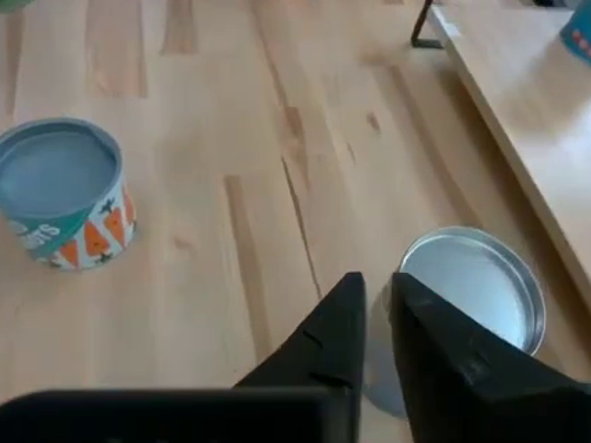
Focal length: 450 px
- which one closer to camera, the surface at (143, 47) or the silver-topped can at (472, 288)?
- the silver-topped can at (472, 288)
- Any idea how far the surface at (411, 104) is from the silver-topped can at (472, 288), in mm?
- 243 mm
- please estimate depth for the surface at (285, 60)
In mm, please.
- 395 mm
